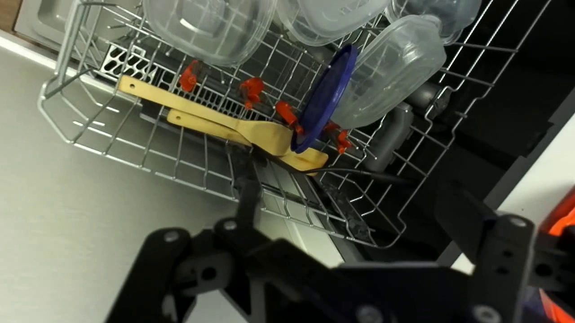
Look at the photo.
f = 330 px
lens-to-blue lid distance: 496 mm
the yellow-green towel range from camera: not in view
